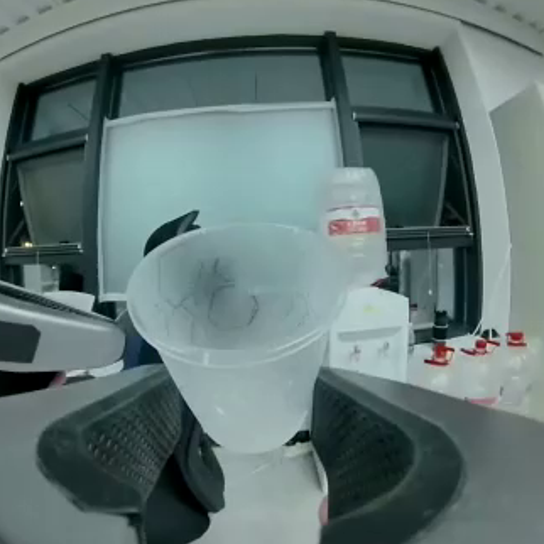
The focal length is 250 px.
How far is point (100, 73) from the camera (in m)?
1.506
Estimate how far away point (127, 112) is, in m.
1.680
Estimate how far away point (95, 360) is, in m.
0.123
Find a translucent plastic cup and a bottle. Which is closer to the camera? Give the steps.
Translucent plastic cup: at (239, 308), depth ≈ 10.2 cm
Bottle: at (353, 227), depth ≈ 87.3 cm
Comparison: 10.2 < 87.3
Closer: translucent plastic cup
